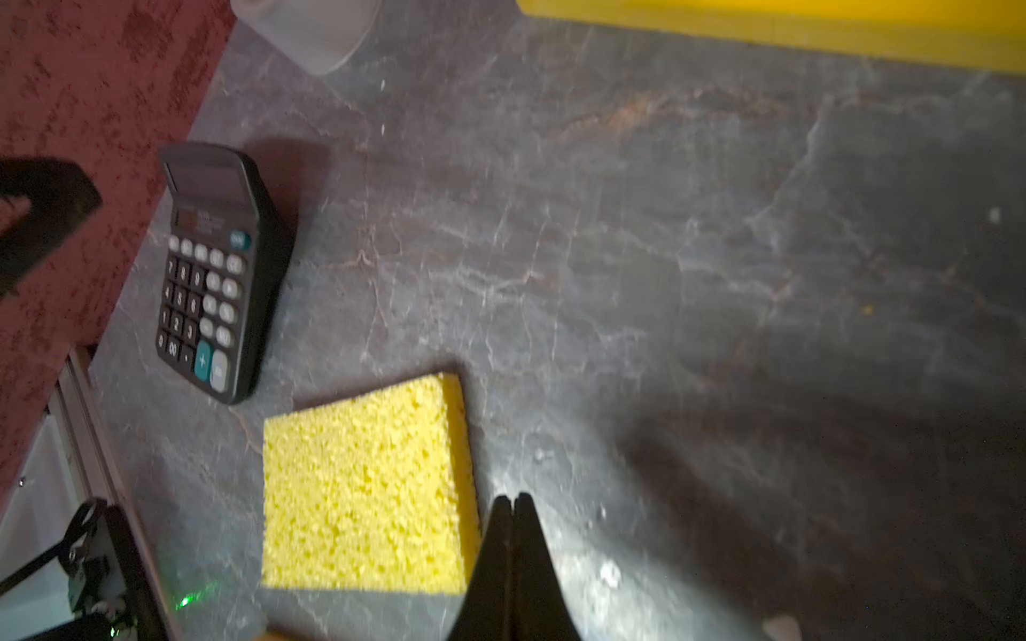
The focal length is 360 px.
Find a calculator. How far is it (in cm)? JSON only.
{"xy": [230, 241], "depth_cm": 22.4}
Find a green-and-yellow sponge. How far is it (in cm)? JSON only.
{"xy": [368, 479], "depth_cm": 16.1}
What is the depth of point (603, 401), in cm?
13.4
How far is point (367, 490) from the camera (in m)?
0.16
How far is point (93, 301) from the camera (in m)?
0.38
